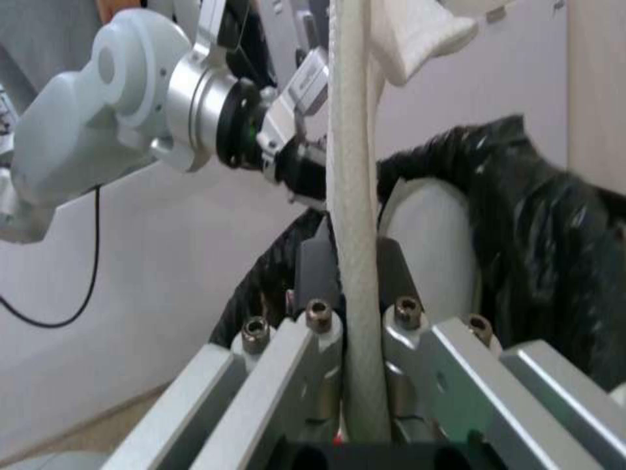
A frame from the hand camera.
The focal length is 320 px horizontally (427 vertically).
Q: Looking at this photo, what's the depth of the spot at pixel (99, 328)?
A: ~74.4 cm
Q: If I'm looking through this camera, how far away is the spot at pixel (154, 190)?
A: ~68.7 cm
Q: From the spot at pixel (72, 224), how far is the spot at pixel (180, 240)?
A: ~22.3 cm
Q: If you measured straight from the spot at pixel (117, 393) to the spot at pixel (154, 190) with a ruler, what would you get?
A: ~40.5 cm
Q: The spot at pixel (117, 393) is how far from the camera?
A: ~78.4 cm
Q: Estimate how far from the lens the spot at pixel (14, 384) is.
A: ~73.3 cm
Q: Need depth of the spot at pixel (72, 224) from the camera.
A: ~68.3 cm
